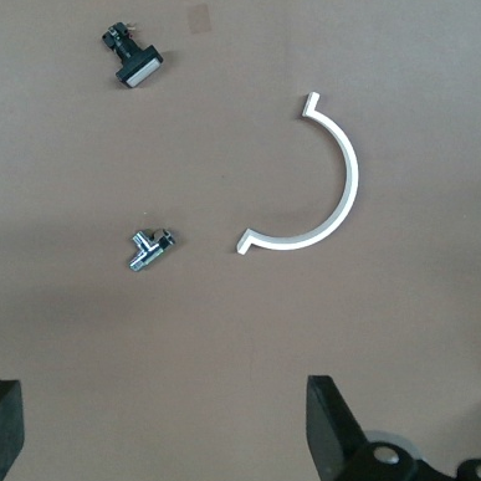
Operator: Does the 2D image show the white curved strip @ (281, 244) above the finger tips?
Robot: Yes.
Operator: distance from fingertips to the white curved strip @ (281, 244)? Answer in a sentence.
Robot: The Euclidean distance from the gripper fingertips to the white curved strip @ (281, 244) is 396 millimetres.
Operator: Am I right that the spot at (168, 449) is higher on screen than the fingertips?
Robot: No.
